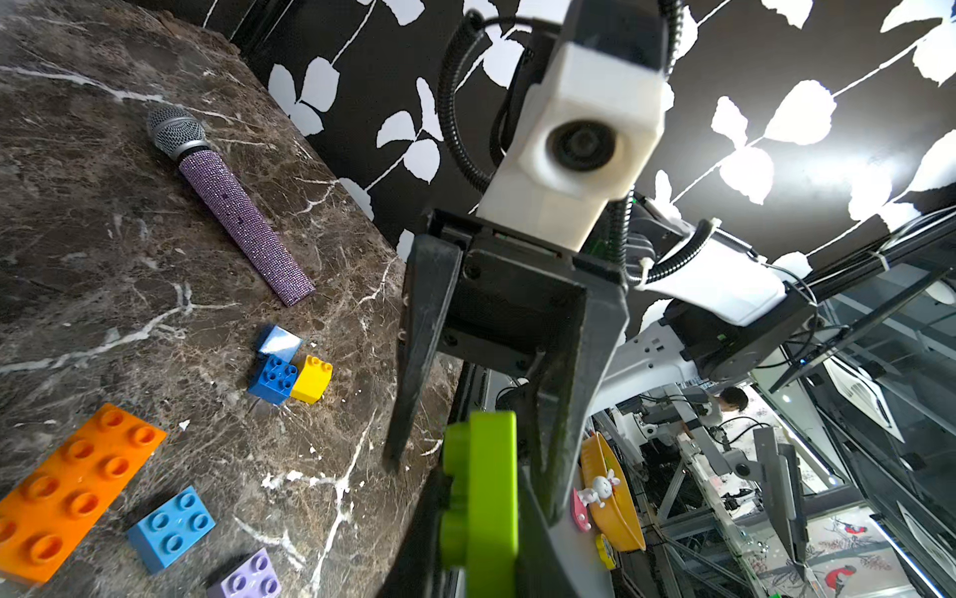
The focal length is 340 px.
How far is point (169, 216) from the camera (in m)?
0.34
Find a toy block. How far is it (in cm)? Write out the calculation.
Position in the image: (167, 532)
Edge pixels: (157, 508), (186, 550)
Size in the image = sqrt((186 - 157)^2 + (550 - 508)^2) = 51 px
Actual size ≈ 3.1 cm
Depth = focal length * actual size / size in the image = 340 * 3.1 / 51 = 20.7 cm
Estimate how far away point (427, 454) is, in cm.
46.5
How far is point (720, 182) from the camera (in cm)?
60.6
